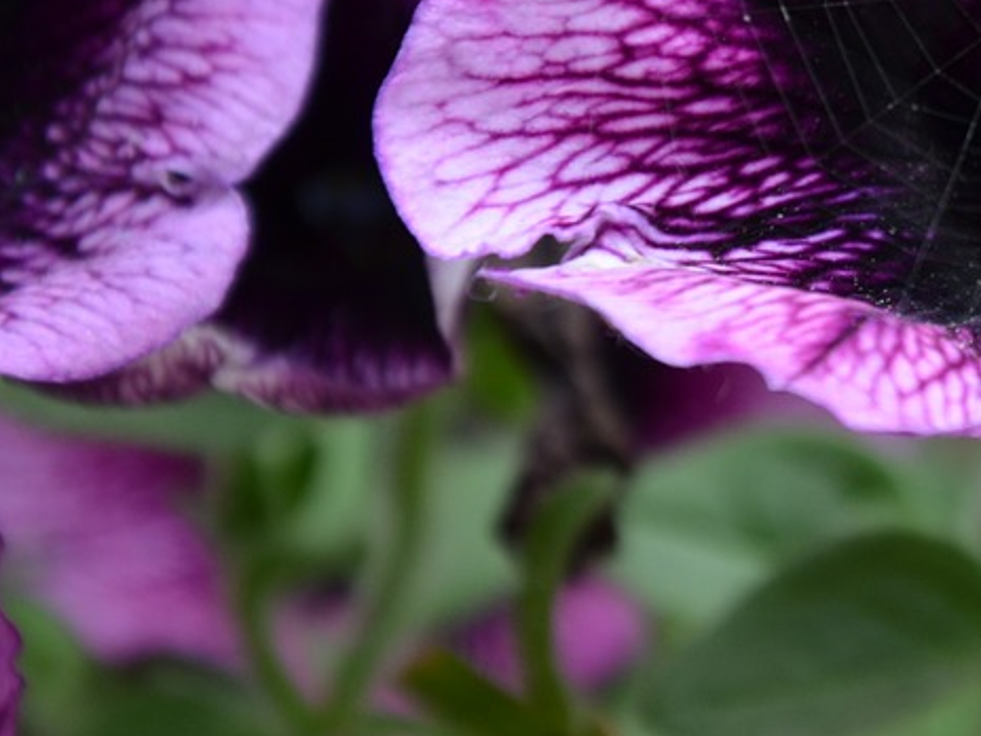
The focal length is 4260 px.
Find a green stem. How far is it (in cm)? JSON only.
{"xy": [387, 563], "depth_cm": 26.0}
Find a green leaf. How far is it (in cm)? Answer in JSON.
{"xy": [840, 650], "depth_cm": 23.8}
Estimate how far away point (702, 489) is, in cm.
27.2
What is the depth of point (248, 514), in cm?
27.1
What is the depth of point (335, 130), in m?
0.226
